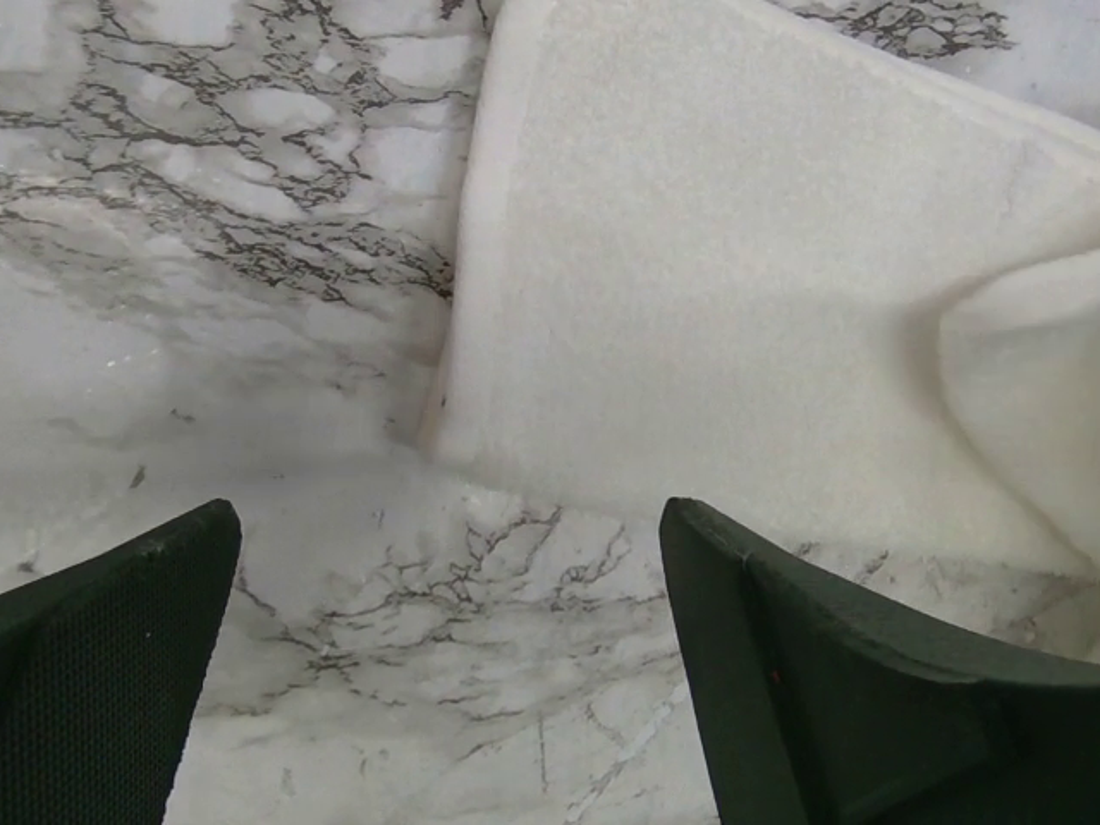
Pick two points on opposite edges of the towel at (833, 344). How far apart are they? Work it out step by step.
Real span: about 16.1 cm
Opposite edges: (801, 540), (883, 53)
Apparent span = sqrt((883 - 801)^2 + (540 - 53)^2) = 494 px
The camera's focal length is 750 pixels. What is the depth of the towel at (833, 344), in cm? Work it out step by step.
Depth = focal length * real span / apparent span = 750 * 16.1 / 494 = 24.4 cm
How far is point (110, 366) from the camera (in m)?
0.185
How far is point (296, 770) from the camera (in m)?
0.224
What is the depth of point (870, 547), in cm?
27.4
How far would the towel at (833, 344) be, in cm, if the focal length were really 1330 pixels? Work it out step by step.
Depth = focal length * real span / apparent span = 1330 * 16.1 / 494 = 43.3 cm
